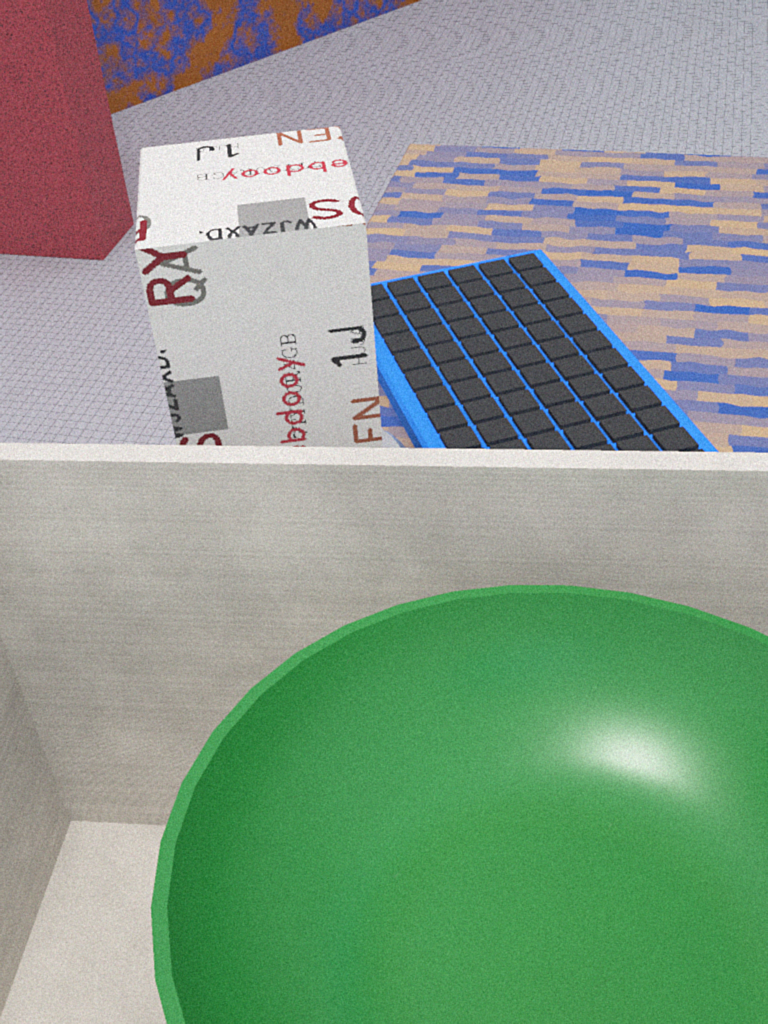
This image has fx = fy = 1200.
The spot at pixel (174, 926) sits 222mm from the camera.
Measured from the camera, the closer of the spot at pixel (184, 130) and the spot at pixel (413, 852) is the spot at pixel (413, 852).
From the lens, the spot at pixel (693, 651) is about 293mm away.
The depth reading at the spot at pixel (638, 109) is 2932mm.
